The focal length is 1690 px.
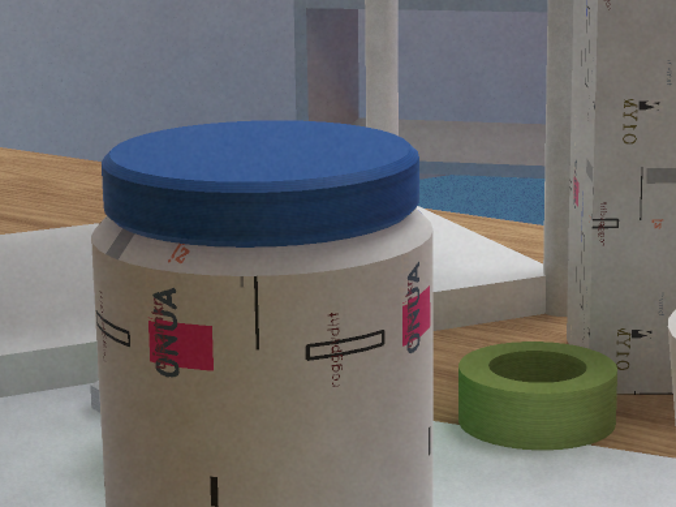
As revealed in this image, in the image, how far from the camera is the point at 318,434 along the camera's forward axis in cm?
38.4

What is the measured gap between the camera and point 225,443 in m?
0.383

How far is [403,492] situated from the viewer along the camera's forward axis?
403 mm

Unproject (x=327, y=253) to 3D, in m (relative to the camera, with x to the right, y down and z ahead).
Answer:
(-0.002, 0.000, 0.377)

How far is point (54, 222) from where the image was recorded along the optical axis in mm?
831

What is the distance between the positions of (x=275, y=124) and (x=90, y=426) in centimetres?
16.7

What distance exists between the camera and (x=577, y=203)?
60.3 cm

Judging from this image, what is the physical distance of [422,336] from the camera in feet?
1.319

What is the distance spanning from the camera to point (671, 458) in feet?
1.725

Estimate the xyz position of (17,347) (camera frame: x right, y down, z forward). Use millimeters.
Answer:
(-112, 33, 593)

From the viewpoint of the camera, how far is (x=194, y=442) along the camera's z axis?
0.385m

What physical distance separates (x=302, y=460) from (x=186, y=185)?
6.8cm

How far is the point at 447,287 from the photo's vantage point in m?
0.656

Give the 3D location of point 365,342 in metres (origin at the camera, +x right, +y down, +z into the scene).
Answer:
(0.006, 0.020, 0.384)
